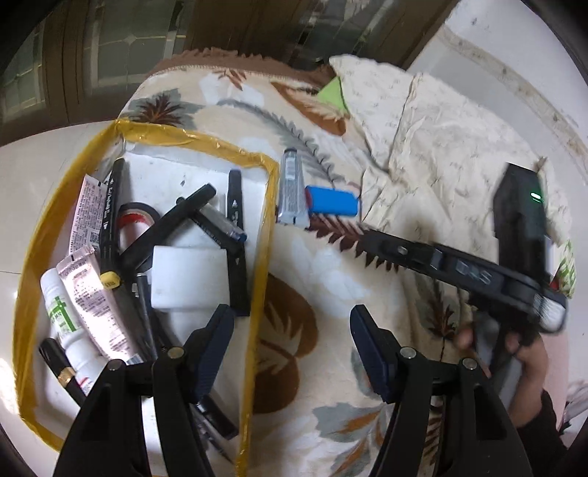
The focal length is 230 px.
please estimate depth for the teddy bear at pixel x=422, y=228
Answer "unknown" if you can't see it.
unknown
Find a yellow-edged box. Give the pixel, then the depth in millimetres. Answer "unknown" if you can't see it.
x=263, y=220, 199 mm
